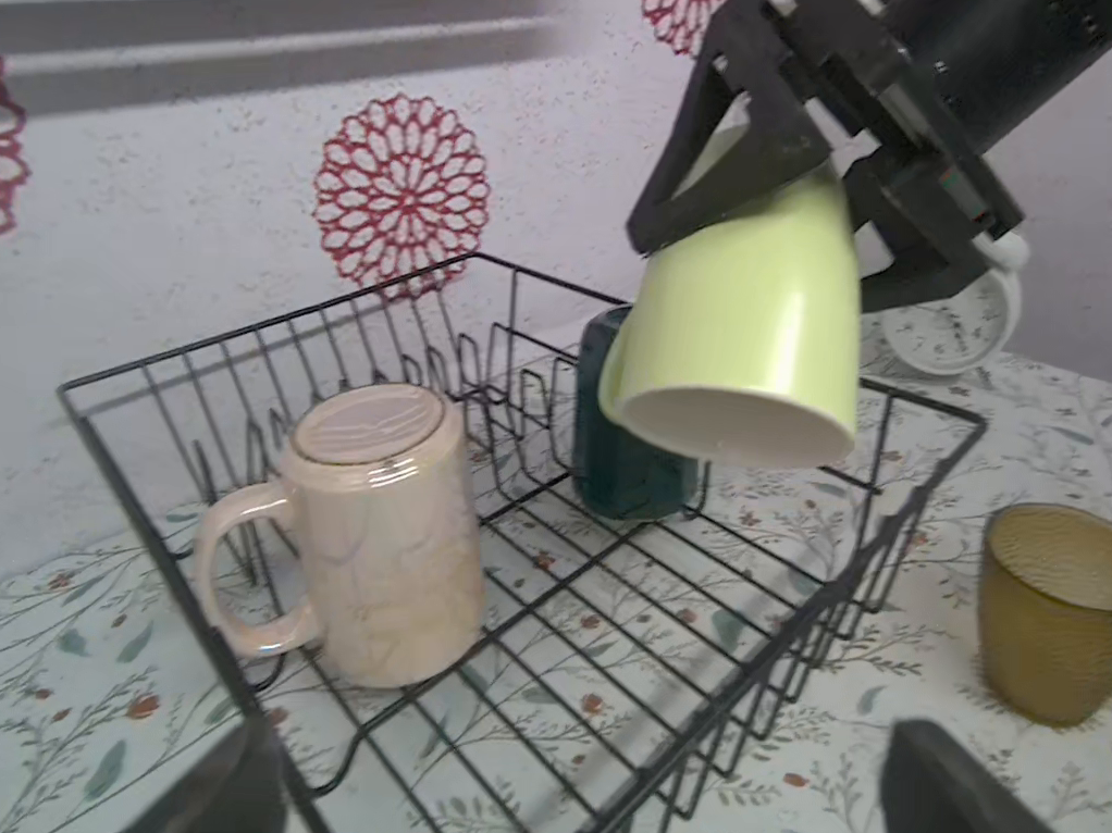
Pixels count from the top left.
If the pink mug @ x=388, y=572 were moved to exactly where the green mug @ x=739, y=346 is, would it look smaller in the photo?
no
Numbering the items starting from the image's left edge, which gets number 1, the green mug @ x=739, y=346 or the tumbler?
the green mug
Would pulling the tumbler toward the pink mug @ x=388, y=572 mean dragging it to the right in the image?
no
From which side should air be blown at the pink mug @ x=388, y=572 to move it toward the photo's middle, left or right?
left
